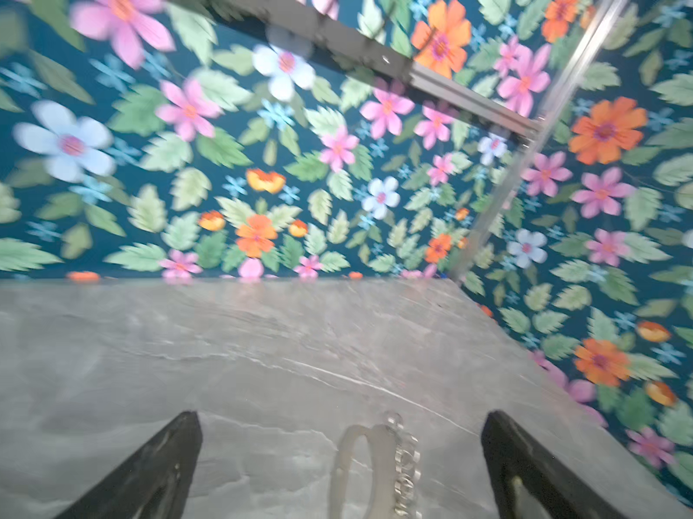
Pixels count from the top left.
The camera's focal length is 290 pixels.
Tell me the distance from the camera to the spot at (319, 176). Use cm.
=> 53.9cm.
Measure the straight-line distance from the spot at (4, 92) to the spot at (678, 498). Use cm.
=> 112.0cm.
please estimate depth for the spot at (678, 498)
Use cm.
=> 50.2cm.
how much deeper in the frame is the spot at (4, 92) than the spot at (31, 492)
Use cm.
=> 8.3cm.
what depth is the spot at (153, 345) at
Use cm.
=> 37.9cm.
What's the depth to the spot at (63, 360)? Use cm.
=> 32.8cm.
